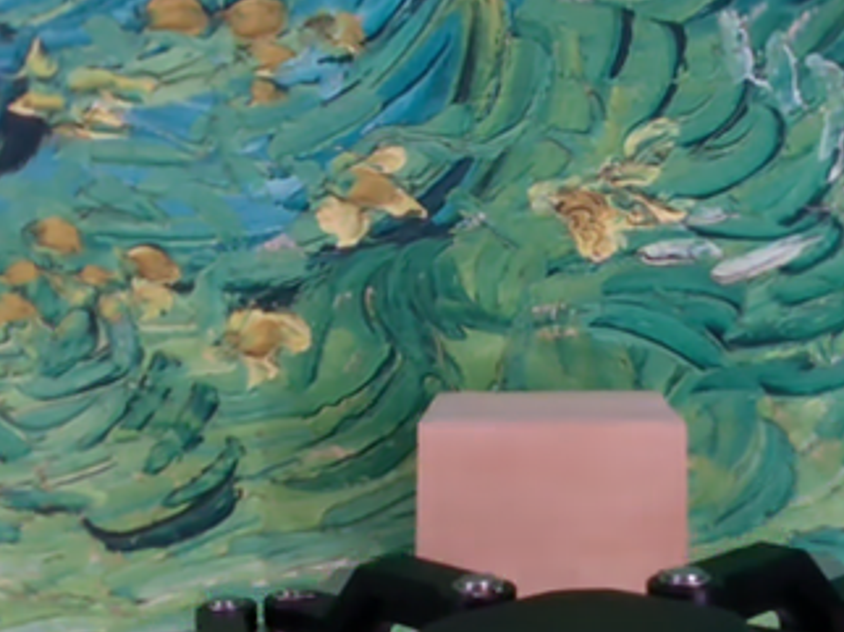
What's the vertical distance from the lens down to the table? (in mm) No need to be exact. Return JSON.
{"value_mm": 324}

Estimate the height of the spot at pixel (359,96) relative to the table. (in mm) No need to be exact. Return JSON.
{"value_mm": 0}

